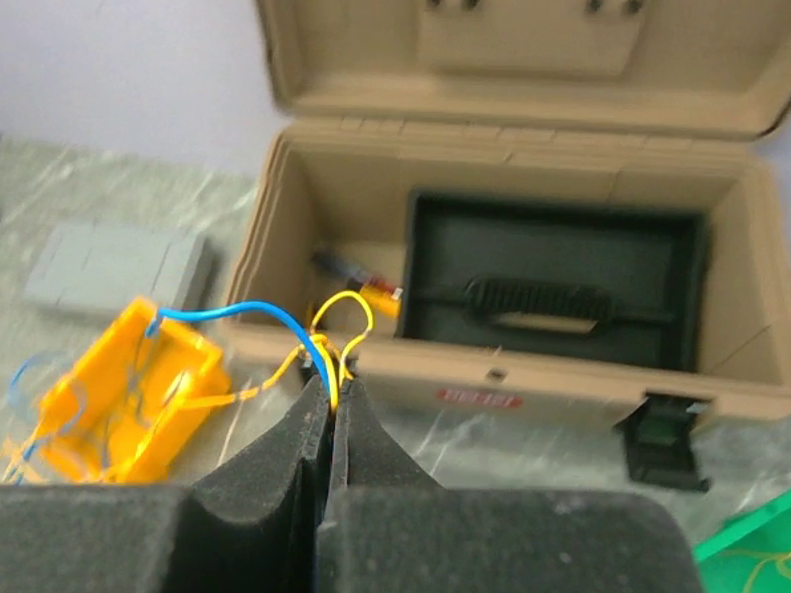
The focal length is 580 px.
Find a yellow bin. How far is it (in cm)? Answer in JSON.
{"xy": [138, 374], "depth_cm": 62.9}
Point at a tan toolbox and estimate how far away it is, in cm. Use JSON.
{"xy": [561, 99], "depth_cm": 52.1}
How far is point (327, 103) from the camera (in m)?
0.551
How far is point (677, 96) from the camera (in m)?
0.506
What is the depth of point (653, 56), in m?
0.481
